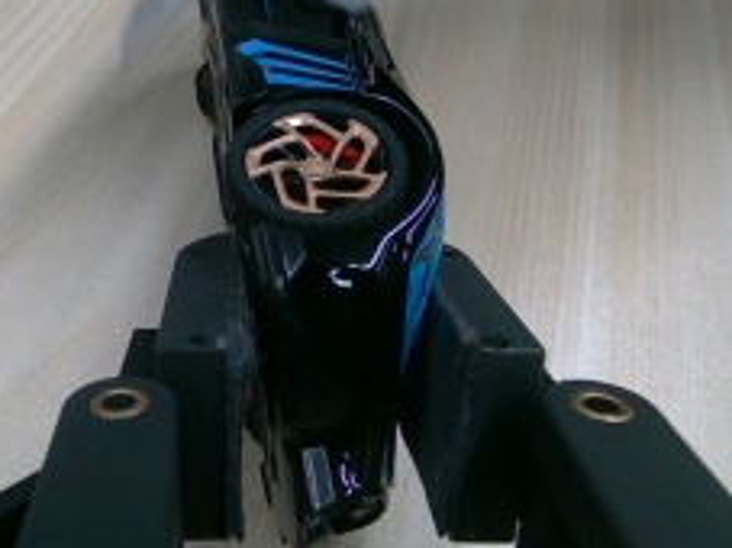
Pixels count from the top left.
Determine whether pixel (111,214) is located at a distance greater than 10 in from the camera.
no
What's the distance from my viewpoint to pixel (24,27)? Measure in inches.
7.6
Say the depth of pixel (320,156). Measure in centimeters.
7.5
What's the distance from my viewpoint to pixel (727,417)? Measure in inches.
5.8
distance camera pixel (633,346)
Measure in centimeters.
15.5
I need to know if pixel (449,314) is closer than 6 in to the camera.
yes
